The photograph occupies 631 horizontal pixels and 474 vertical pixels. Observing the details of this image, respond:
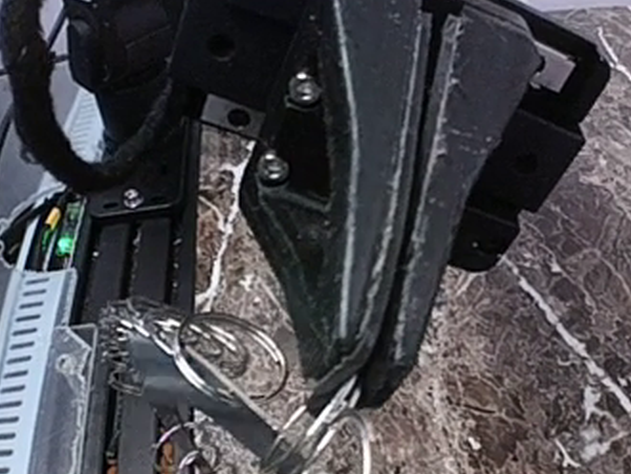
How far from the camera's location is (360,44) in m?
0.111

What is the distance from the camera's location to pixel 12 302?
1.297 feet

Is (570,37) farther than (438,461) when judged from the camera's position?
No

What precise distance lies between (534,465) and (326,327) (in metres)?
0.241

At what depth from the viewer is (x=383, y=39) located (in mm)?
112

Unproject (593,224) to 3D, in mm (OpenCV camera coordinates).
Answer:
(182, -7, 403)

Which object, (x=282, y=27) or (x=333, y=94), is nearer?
(x=333, y=94)

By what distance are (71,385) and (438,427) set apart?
199 millimetres

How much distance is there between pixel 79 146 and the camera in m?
0.517

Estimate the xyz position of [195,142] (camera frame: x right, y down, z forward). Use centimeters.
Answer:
(-9.6, -7.5, 51.5)

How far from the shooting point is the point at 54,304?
1.281ft

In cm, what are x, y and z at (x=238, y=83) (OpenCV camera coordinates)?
(-1.8, -3.7, 15.2)

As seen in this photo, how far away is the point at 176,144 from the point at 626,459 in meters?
0.383

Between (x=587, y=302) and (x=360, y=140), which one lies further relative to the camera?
(x=587, y=302)

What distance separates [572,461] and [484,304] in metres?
0.109

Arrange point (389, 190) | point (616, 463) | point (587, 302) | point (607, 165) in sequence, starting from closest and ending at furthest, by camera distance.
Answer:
1. point (389, 190)
2. point (616, 463)
3. point (587, 302)
4. point (607, 165)

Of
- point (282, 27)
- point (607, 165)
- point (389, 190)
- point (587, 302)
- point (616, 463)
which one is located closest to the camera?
point (389, 190)

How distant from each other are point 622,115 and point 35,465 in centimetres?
48.9

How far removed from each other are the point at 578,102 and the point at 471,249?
0.047 meters

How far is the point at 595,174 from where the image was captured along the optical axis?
440mm

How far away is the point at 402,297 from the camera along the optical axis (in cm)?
9.3

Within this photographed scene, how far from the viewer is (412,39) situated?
4.50 inches

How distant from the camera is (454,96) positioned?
0.365ft
